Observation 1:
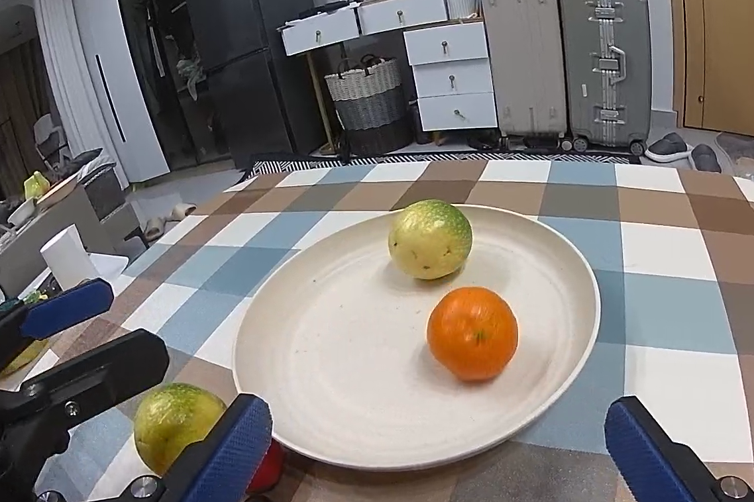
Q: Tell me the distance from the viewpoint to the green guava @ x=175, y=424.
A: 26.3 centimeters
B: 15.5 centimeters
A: B
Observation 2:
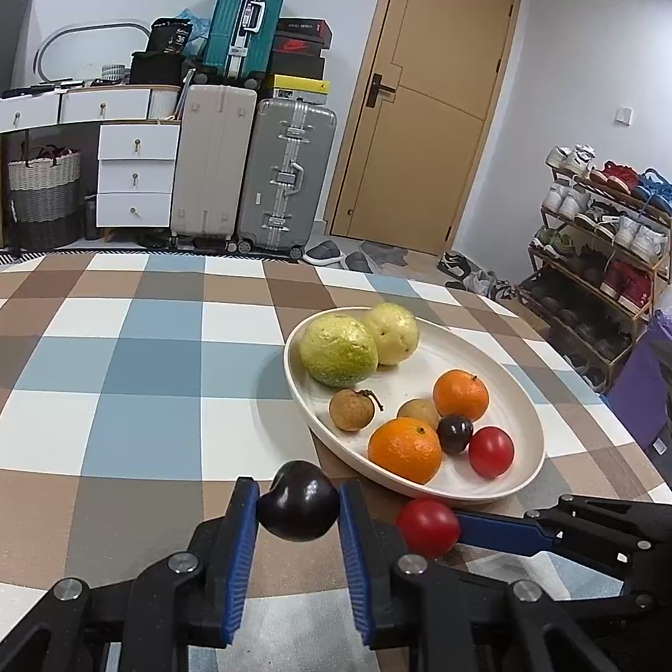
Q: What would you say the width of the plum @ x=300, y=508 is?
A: 2.3 centimeters.
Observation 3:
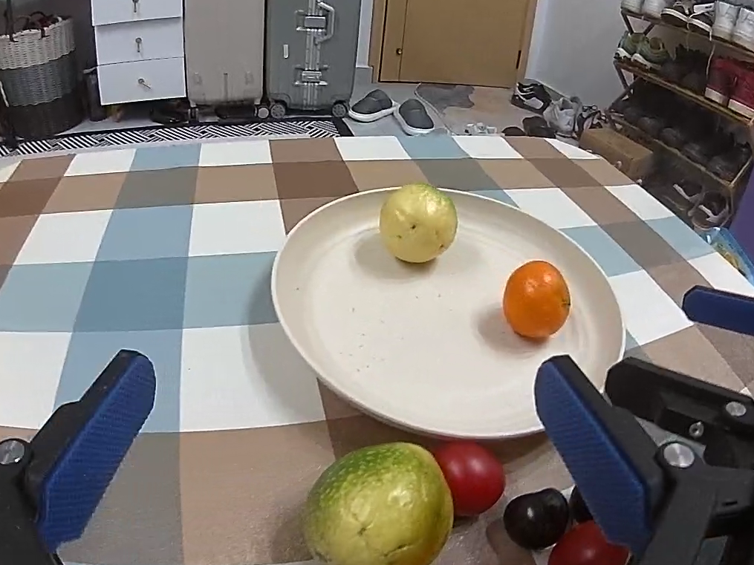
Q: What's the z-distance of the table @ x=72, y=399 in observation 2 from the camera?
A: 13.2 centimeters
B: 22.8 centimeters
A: B
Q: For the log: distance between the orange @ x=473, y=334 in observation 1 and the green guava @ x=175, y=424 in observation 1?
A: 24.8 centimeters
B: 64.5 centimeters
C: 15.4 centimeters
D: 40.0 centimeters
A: C
